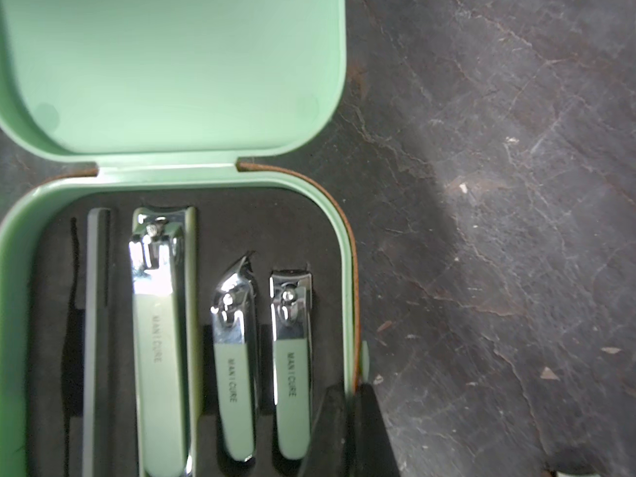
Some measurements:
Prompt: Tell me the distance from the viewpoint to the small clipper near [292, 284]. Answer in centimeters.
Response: ~9.7 cm

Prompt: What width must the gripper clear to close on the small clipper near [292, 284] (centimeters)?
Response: ~1.1 cm

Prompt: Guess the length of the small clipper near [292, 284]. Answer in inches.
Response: ~2.1 in

